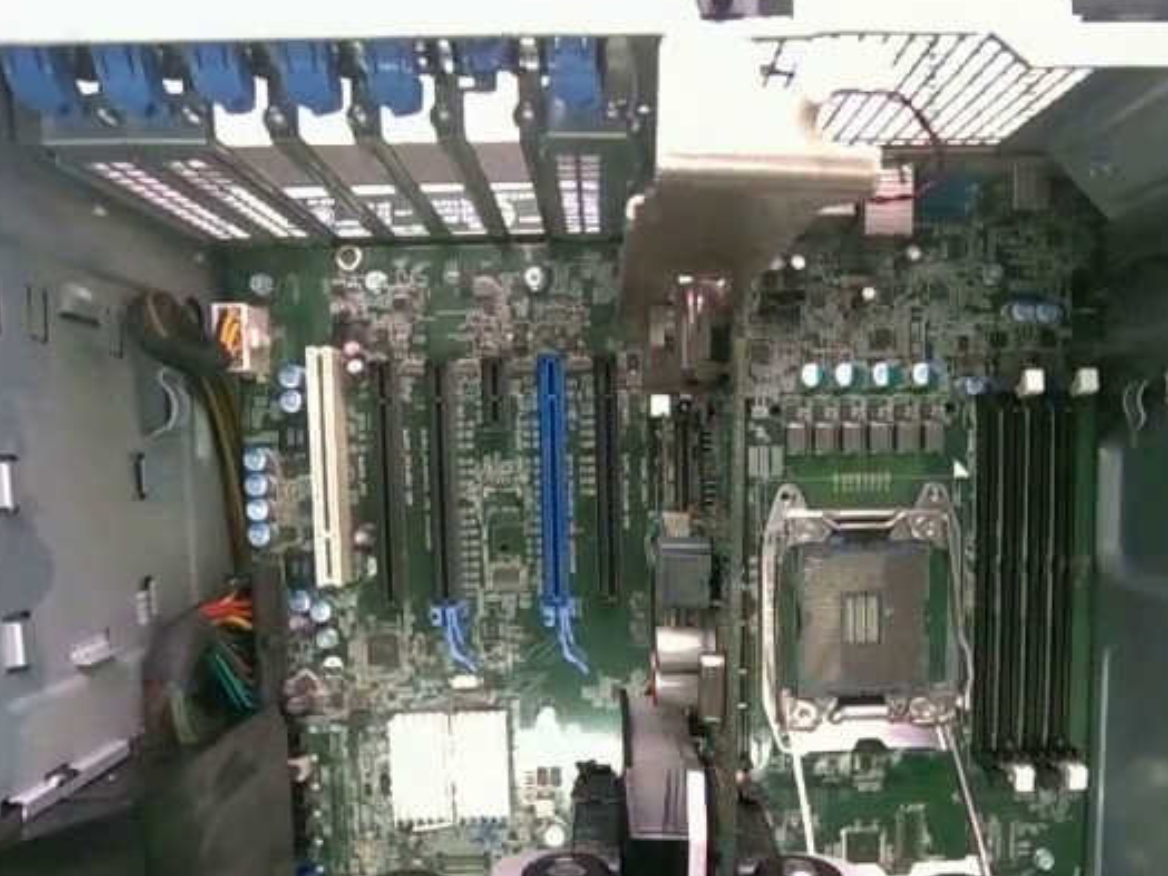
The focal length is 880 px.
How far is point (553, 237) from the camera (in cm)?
31.6
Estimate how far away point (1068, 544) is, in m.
0.332
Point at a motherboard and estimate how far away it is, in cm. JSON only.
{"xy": [489, 507], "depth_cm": 32.9}
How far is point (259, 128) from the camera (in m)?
0.215
